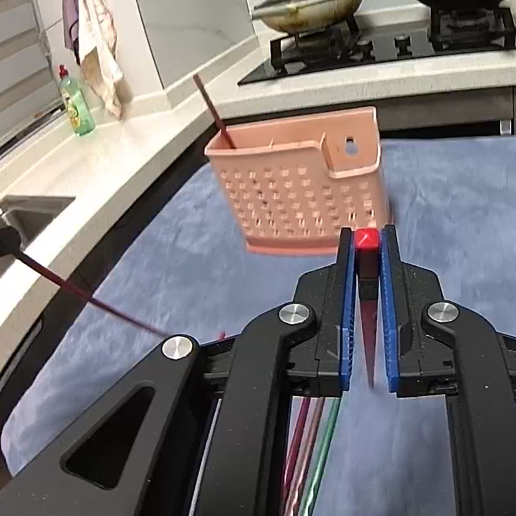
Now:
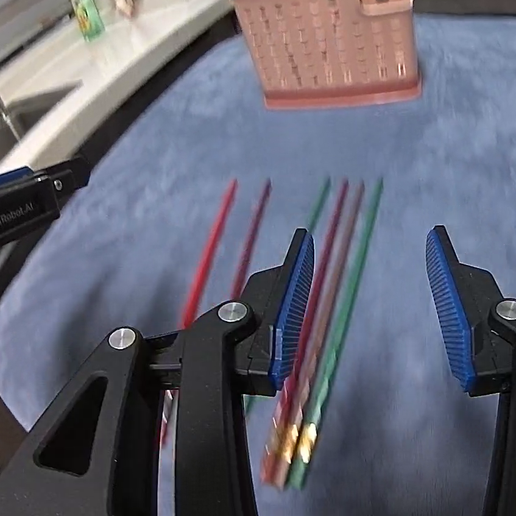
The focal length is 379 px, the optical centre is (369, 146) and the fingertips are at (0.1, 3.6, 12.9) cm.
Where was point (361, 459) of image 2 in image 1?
out of view
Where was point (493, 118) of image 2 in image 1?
[459, 267]
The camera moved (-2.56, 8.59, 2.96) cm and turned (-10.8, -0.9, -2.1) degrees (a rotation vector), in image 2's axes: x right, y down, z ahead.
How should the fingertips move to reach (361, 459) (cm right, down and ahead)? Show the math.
In image 1: out of view, so can't triangulate
Depth ≈ 15.2 cm
Right of the camera ≈ -0.4 cm
Down from the camera ≈ 16.9 cm
Offset = (right, down, depth) - fingertips = (-0.4, 16.9, 15.2) - (0.1, 3.6, 12.9) = (-0.5, 13.3, 2.3) cm
Would closing now pinch that exact spot? no
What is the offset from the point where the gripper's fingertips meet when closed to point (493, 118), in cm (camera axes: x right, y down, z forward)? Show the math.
In image 1: (459, 267)
Lens distortion: too large to triangulate
Depth ≈ 36.0 cm
Right of the camera ≈ 12.2 cm
Down from the camera ≈ -2.8 cm
Offset = (right, down, depth) - fingertips = (12.2, -2.8, 36.0) - (0.1, 3.6, 12.9) = (12.1, -6.4, 23.1) cm
Would closing now pinch that exact spot? no
